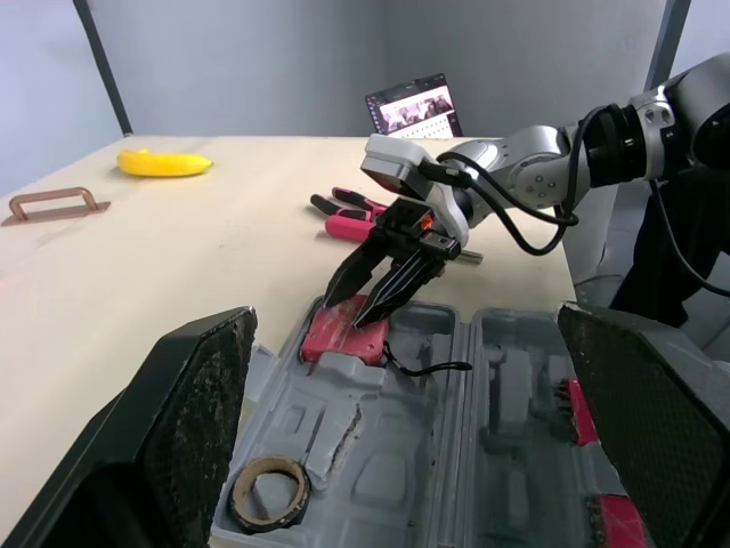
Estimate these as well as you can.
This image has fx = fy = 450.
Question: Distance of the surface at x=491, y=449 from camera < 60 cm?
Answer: Yes

